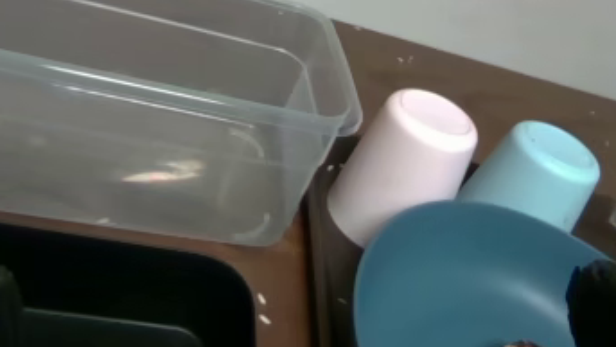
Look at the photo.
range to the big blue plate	13.5 in
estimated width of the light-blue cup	2.4 in
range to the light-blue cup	13.5 in
